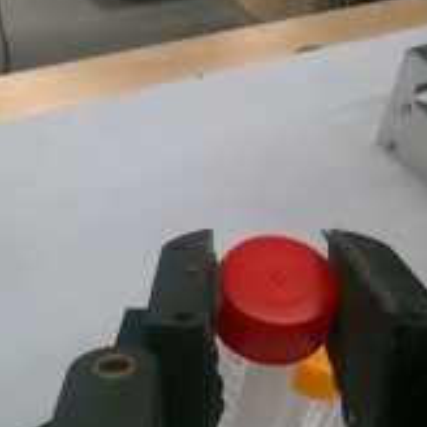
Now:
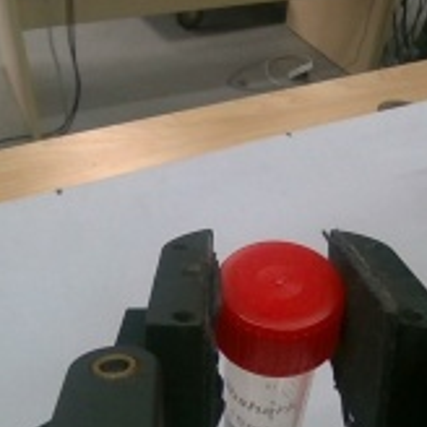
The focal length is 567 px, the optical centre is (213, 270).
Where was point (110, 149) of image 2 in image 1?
[13, 96]
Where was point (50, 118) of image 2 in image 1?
out of view
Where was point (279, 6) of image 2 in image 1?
out of view
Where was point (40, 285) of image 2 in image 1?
out of view
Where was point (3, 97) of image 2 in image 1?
out of view
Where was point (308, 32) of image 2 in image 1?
out of view
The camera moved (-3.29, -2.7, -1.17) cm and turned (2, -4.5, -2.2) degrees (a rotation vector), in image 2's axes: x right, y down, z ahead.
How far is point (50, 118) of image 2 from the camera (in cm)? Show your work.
In image 1: out of view, so can't triangulate
Estimated depth ≈ 178.9 cm
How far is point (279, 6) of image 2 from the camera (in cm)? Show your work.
In image 1: out of view, so can't triangulate
Estimated depth ≈ 251.0 cm
